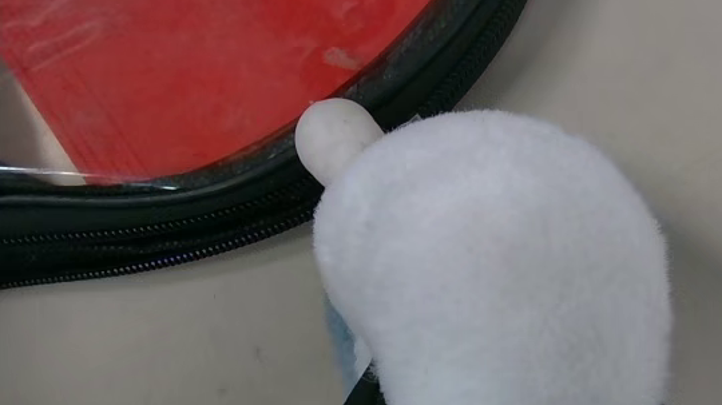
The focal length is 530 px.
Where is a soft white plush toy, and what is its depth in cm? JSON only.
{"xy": [491, 258], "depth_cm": 5.8}
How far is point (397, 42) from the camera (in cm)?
11.7
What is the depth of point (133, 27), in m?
0.143
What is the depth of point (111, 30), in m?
0.144
